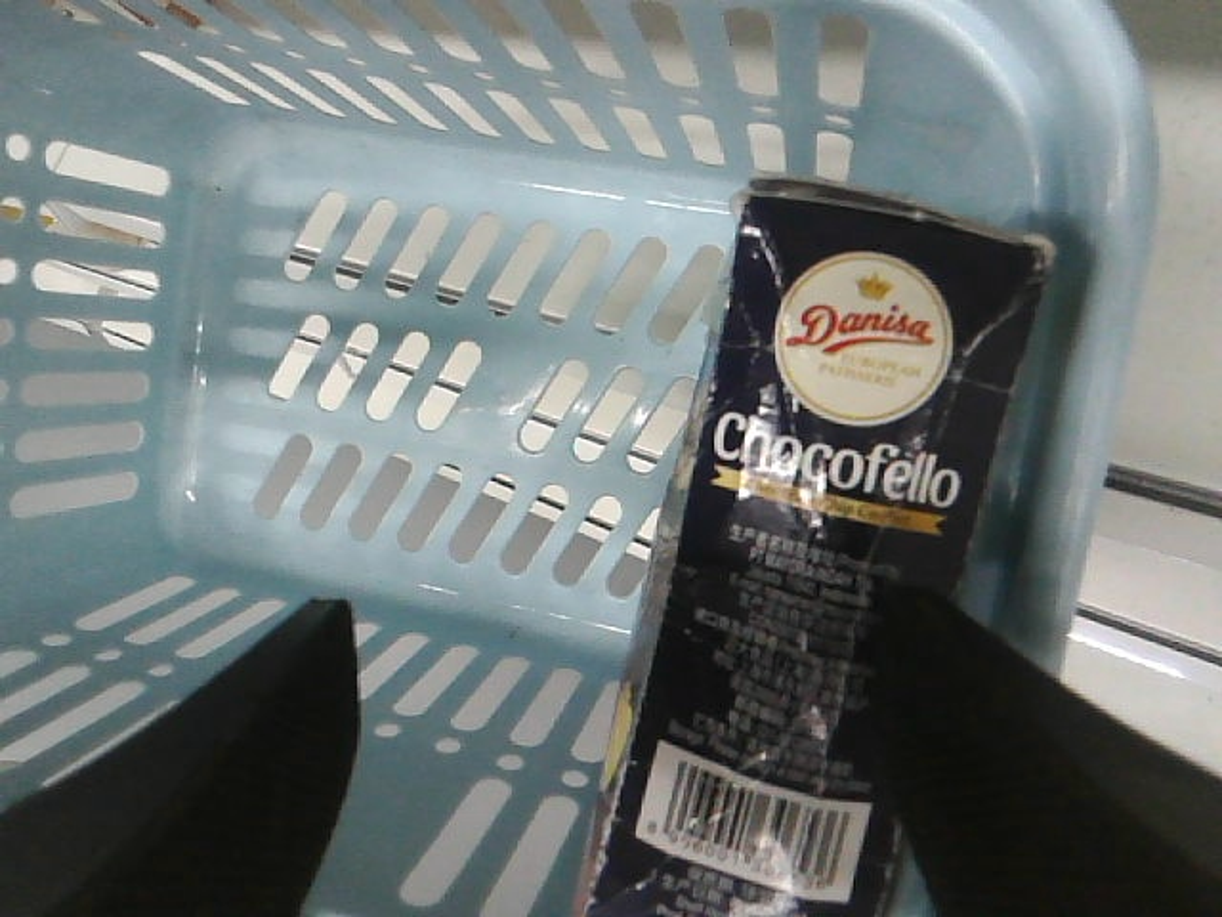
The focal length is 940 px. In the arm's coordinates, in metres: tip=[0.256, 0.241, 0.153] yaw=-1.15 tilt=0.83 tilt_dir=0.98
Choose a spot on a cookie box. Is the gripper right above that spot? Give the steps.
Cookie box: pixel (841, 575)
Where the gripper would land: (659, 671)
Error right in the picture ≈ 0.026 m
Error up in the picture ≈ 0.011 m
Picture right, in the arm's axes = (cos(yaw), sin(yaw)) = (cos(-1.15), sin(-1.15)) = (0.408, -0.913)
Picture up, in the arm's axes = (-sin(yaw), cos(yaw)) = (0.913, 0.408)
Move = error right · picture right + error up · picture up = 0.026 · (0.408, -0.913) + 0.011 · (0.913, 0.408) = (0.021, -0.019) m
Target = tip + move = (0.256, 0.241) + (0.021, -0.019) = (0.277, 0.222) m
Distance to move = √(0.021² + (-0.019)²) = 0.028 m
Lined up (within 0.02 m)? 0.028 ≥ 0.02, so no
